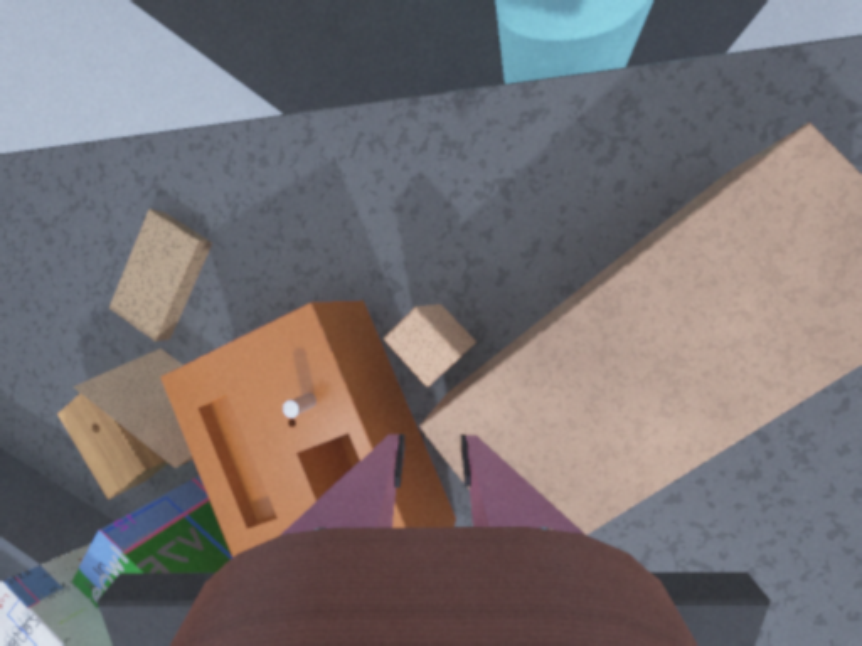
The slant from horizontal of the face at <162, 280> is 0°.
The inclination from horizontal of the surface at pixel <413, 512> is 90°.
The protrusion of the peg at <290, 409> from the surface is 1.4 centimeters.
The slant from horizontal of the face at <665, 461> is 0°.
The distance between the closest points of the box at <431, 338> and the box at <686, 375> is 1.0 centimeters.
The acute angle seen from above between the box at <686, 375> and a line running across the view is 40°.
